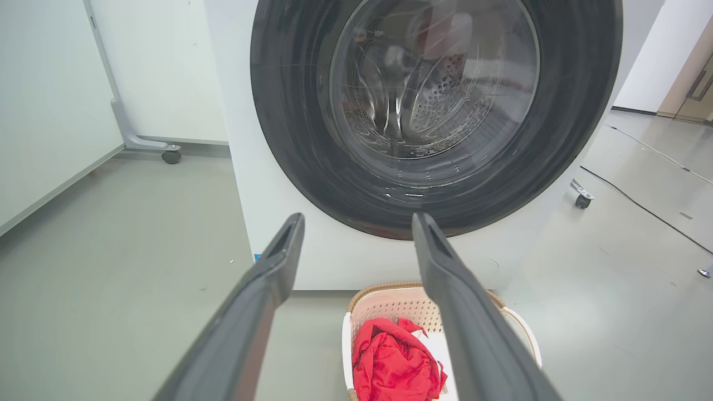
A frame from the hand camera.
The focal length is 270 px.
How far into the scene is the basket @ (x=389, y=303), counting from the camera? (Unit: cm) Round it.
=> Around 54 cm.
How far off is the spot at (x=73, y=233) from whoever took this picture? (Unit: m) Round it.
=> The spot at (x=73, y=233) sits about 0.74 m away.
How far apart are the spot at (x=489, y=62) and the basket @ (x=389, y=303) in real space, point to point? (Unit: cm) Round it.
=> 45 cm
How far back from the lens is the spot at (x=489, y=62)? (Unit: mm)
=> Close to 391 mm.
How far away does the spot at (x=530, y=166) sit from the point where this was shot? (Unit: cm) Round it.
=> Roughly 44 cm.
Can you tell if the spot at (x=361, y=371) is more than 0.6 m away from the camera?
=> No
